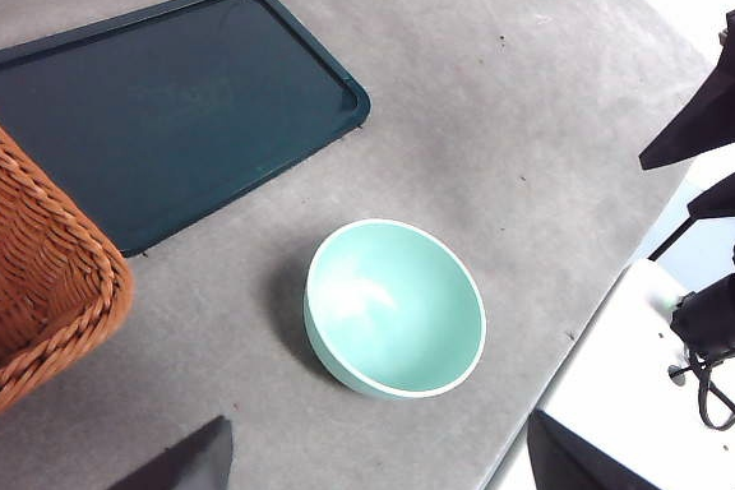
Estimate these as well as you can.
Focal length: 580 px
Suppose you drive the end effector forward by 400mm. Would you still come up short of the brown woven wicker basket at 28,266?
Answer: no
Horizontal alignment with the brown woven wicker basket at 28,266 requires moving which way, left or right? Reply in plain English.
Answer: To grasp the brown woven wicker basket at 28,266, the jaws have to slide left.
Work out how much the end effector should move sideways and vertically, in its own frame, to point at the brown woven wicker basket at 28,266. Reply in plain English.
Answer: Aligning the claw with the brown woven wicker basket at 28,266 in the end effector's frame takes 186mm left and 24mm down.
